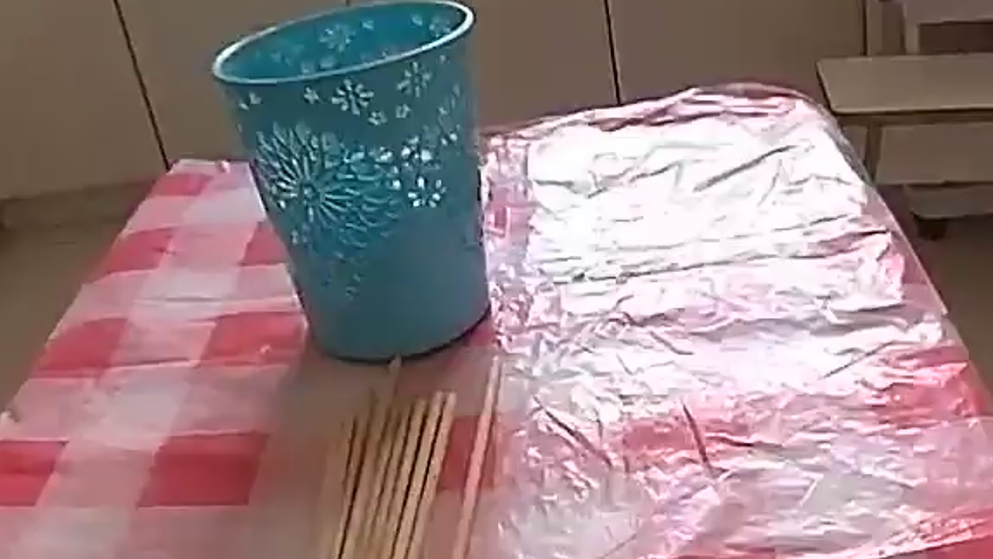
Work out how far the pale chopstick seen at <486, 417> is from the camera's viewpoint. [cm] Depth: 50.1 cm.
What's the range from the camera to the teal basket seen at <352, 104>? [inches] It's 18.6 in away.
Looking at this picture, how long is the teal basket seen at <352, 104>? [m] Maybe 0.196 m.
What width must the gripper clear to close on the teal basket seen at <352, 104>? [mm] I'd put it at 110 mm.
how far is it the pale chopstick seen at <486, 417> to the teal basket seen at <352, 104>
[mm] Around 158 mm.
